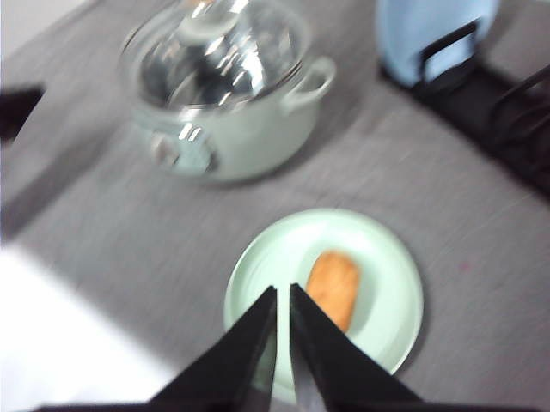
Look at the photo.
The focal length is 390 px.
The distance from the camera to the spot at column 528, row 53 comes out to 59.4 cm.
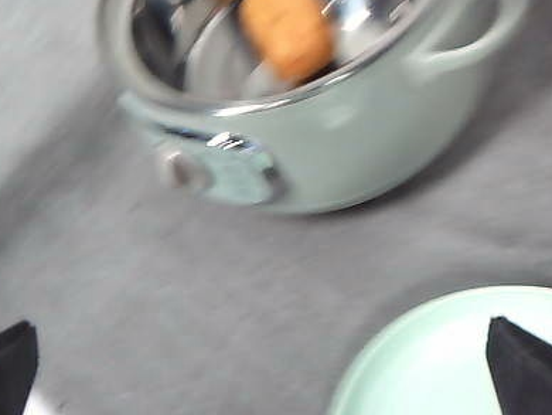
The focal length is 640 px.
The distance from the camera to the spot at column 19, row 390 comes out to 10.1 cm.
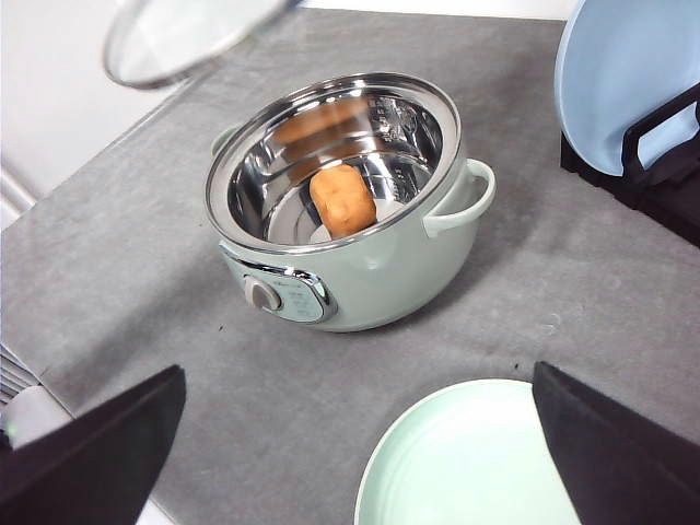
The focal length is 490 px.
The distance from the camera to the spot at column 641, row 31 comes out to 45.3 cm.
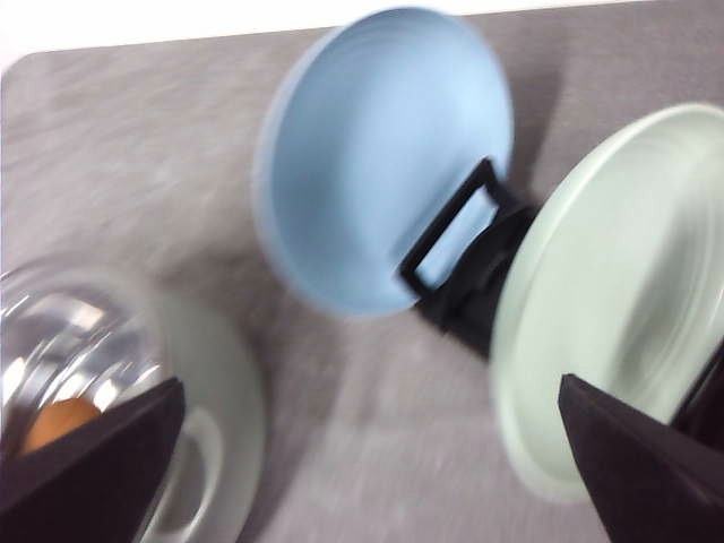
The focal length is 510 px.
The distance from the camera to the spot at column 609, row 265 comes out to 27.0 cm.
